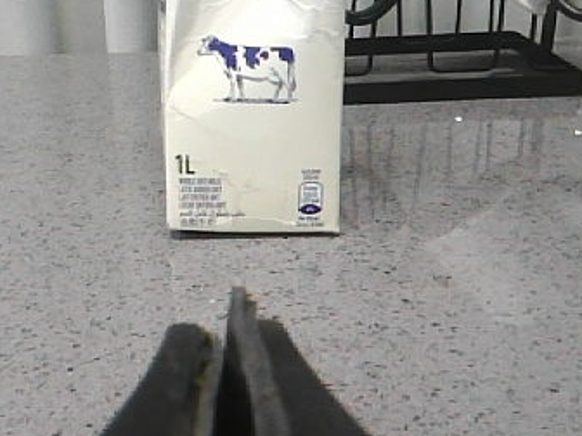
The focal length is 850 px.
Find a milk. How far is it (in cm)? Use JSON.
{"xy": [250, 37], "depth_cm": 33.4}
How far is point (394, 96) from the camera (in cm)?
55.1
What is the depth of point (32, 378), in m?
0.28
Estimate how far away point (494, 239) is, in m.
0.36
